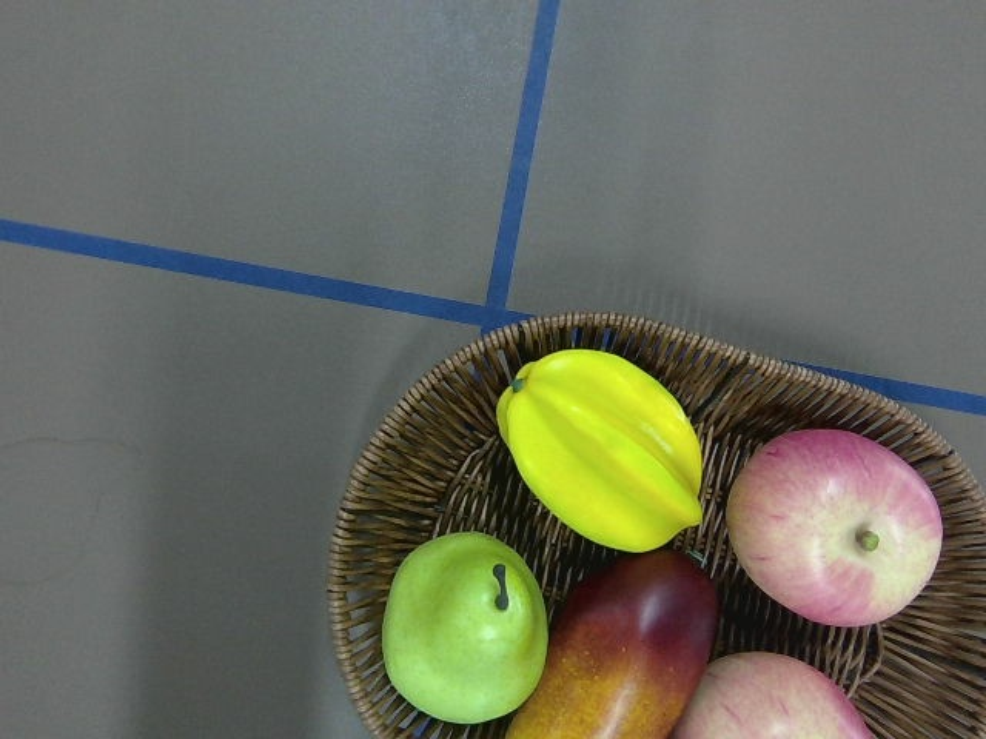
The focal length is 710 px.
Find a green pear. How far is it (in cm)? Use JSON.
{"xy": [464, 616], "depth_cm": 26.2}
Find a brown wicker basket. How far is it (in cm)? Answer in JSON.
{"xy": [433, 473], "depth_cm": 33.4}
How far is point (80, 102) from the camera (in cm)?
33.8
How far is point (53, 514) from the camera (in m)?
0.334
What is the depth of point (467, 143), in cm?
35.2
